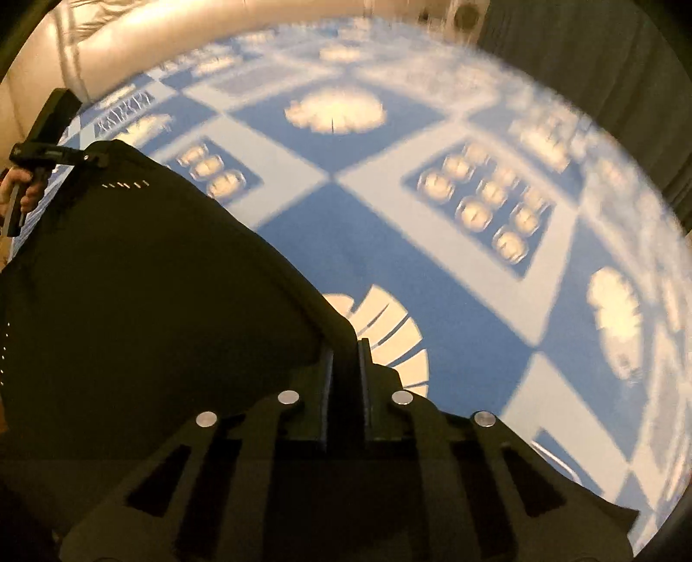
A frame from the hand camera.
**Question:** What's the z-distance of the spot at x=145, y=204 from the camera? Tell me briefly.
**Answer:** It's 19.5 centimeters away.

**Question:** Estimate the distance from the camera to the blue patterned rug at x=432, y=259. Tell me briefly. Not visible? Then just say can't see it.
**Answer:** The blue patterned rug at x=432, y=259 sits about 19.4 centimeters away.

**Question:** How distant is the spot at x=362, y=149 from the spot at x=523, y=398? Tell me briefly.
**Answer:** Best guess: 27.0 centimeters.

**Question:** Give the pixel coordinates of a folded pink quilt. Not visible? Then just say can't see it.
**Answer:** can't see it

